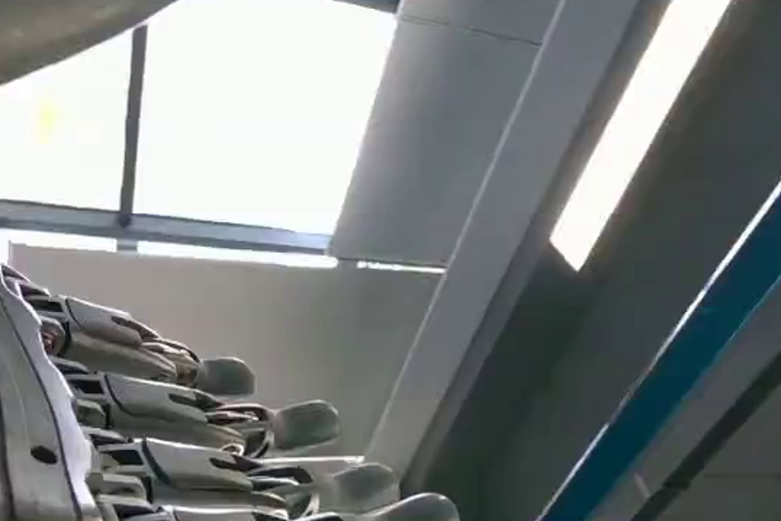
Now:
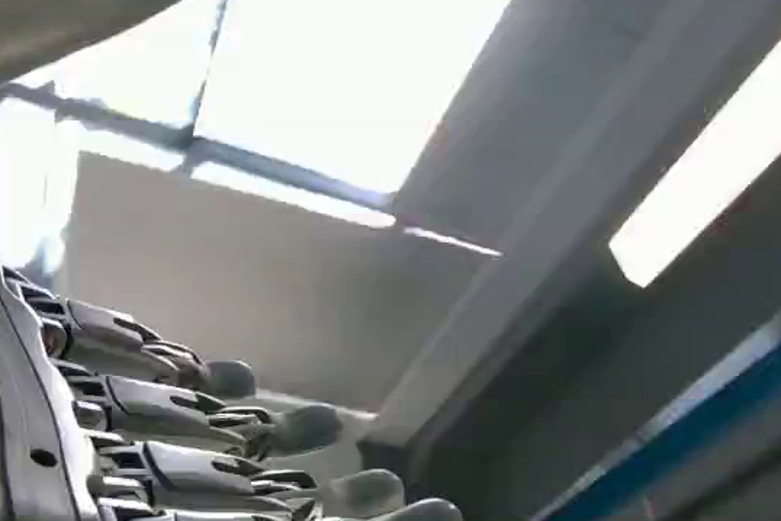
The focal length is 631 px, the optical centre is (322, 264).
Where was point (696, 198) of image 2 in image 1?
[613, 177]
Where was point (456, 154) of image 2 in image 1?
[386, 182]
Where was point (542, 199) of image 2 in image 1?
[477, 208]
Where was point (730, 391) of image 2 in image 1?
[686, 351]
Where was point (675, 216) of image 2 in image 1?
[599, 198]
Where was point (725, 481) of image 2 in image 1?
[705, 440]
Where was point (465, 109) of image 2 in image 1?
[385, 138]
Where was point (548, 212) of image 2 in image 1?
[485, 220]
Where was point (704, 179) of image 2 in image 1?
[616, 158]
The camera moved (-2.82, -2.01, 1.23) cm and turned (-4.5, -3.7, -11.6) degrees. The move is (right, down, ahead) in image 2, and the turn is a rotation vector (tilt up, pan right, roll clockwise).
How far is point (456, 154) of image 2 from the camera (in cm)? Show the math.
In image 1: (386, 182)
Lens distortion: small
With the camera's turn undone = (386, 182) rotated by (4.5, 3.7, 11.6) degrees = (449, 149)
Disparity in x = 449 − 456 = -7 px, too small to triangulate
Depth by eye ≈ 258.6 cm
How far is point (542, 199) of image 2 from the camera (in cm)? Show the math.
In image 1: (477, 208)
Lens distortion: small
With the camera's turn undone = (477, 208) rotated by (4.5, 3.7, 11.6) degrees = (536, 194)
Disparity in x = 536 − 542 = -6 px, too small to triangulate
Depth by eye ≈ 273.8 cm
